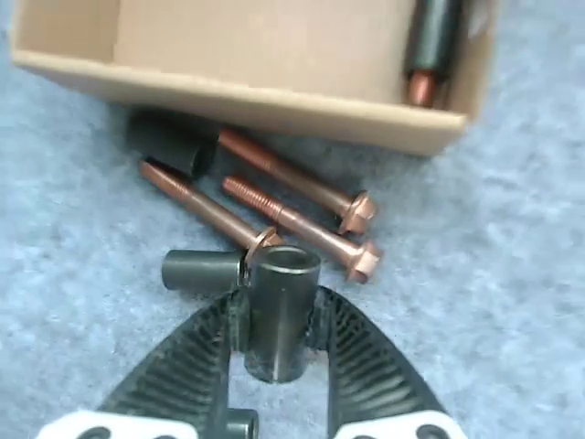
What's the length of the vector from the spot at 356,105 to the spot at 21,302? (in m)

Best guess: 0.189 m.

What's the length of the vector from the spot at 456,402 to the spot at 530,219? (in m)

Best guess: 0.080 m.

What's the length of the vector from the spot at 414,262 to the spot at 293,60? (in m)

Best guess: 0.099 m.

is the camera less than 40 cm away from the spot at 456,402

yes

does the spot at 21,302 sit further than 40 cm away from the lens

no

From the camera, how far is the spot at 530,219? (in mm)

Around 163 mm.

